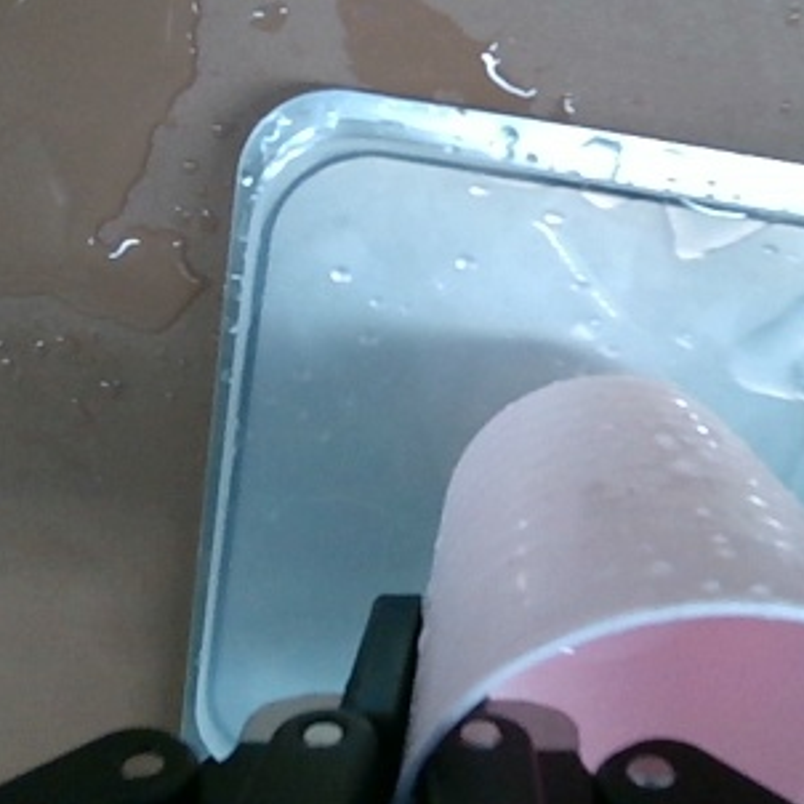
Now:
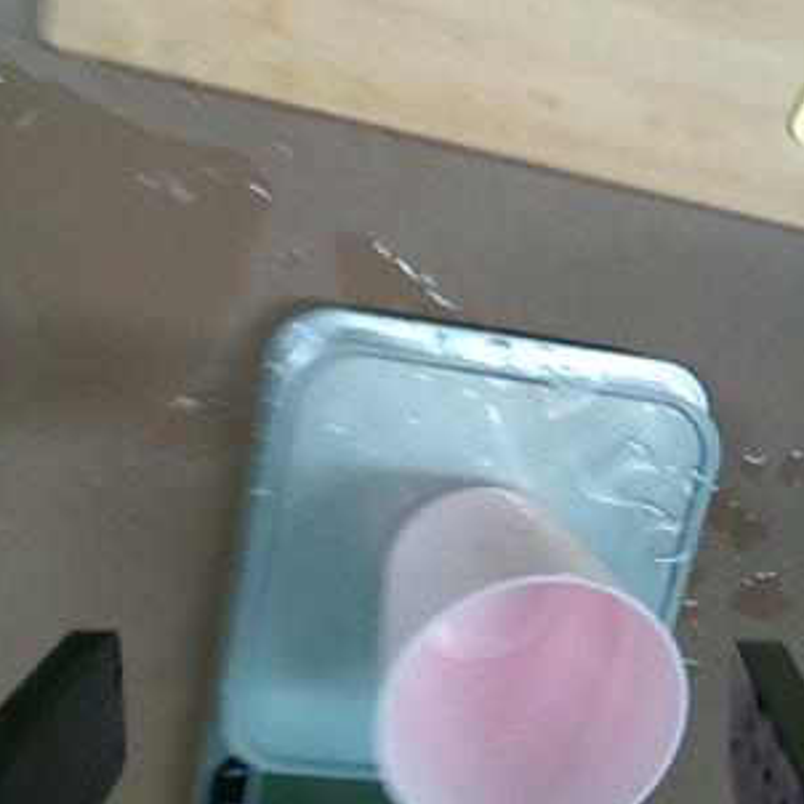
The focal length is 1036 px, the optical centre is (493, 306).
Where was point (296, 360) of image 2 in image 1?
[276, 169]
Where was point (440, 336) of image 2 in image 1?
[506, 132]
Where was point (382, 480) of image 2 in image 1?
[415, 360]
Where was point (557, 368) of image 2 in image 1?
[697, 183]
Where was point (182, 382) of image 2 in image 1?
[115, 212]
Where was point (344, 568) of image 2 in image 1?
[361, 495]
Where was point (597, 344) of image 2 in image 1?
[752, 153]
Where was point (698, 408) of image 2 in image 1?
out of view
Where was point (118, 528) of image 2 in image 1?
[42, 431]
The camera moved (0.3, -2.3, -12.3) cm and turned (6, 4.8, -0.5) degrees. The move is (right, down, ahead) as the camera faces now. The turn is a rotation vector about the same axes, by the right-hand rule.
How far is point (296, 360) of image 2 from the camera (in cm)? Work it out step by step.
Match in image 1: (276, 169)
Lens distortion: small
Without the rotation = (276, 169) rotated by (-6, -4.8, 0.5) degrees = (187, 274)
Disparity in x = 187 - 296 = -109 px
Pixels from centre = 187 - 493 = -306 px
Depth = (focal length · move right - pixels from centre · move ahead) / disparity = (1036 · 0.3 - (-306) · (-12.3)) / (-109) = (310.8 - 3763.8) / (-109) = -3453 / (-109) = 31.7 cm
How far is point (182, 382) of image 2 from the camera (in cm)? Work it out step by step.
Match in image 1: (115, 212)
Lens distortion: small
Without the rotation = (115, 212) rotated by (-6, -4.8, 0.5) degrees = (16, 316)
Disparity in x = 16 - 182 = -166 px
Pixels from centre = 16 - 493 = -477 px
Depth = (focal length · move right - pixels from centre · move ahead) / disparity = (1036 · 0.3 - (-477) · (-12.3)) / (-166) = (310.8 - 5867.1) / (-166) = -5556.3 / (-166) = 33.5 cm
